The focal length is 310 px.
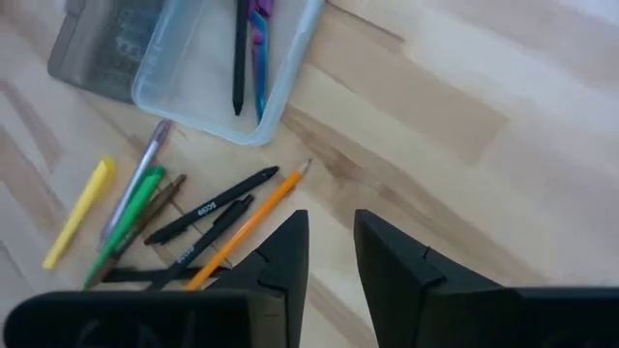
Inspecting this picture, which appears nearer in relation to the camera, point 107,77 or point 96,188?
point 96,188

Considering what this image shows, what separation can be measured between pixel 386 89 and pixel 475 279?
206 millimetres

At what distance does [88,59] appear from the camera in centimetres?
35.4

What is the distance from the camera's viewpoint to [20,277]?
0.337 m

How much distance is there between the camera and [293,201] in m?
0.258

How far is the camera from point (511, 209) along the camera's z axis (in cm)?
21.0

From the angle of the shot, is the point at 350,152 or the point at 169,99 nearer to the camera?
the point at 350,152

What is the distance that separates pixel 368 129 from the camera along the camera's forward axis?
0.248 meters

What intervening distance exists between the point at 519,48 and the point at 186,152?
284 millimetres

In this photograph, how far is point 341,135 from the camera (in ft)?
0.832

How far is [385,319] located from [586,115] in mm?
218

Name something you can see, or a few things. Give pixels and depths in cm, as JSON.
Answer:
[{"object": "orange pencil", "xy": [251, 227], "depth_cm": 25.8}, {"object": "yellow pen", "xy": [79, 213], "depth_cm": 31.3}, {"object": "green pen", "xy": [131, 222], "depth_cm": 29.6}]

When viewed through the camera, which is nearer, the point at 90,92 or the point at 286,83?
the point at 286,83

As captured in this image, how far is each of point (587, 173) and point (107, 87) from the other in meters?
0.430

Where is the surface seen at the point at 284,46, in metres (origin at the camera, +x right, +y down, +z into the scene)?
(-0.021, -0.112, 0.279)

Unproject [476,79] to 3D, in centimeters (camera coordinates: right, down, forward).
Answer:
(12.3, -6.8, 22.9)

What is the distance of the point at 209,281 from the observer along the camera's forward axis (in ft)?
0.875

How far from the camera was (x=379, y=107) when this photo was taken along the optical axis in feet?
0.812
